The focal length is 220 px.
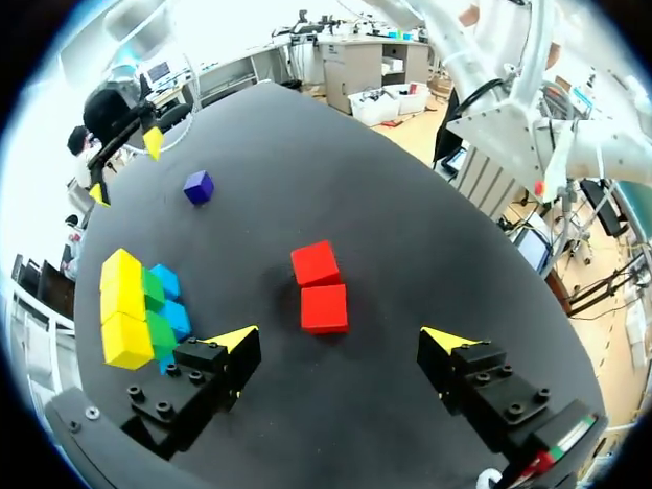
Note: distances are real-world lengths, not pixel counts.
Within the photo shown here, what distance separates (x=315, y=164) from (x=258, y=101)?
1.088 ft

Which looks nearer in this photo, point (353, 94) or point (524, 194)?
point (524, 194)

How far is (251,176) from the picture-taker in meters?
0.281

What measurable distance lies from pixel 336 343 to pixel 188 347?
0.388ft

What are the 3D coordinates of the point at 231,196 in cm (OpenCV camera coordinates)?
(-12.4, -6.2, 26.4)

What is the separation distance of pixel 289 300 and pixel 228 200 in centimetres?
16.2

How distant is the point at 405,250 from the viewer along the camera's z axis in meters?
0.198

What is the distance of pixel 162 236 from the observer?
24.8 centimetres

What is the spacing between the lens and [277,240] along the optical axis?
0.220m

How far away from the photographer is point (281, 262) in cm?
20.6

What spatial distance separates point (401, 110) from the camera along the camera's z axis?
1713mm

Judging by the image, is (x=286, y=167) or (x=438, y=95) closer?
(x=286, y=167)

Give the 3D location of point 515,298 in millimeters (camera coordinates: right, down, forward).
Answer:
(189, 53, 154)

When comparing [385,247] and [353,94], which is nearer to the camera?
[385,247]

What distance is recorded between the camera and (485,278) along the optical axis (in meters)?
0.171

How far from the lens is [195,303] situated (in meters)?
0.192

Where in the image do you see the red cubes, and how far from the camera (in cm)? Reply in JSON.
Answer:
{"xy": [319, 292], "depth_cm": 15.5}

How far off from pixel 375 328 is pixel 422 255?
0.270 ft
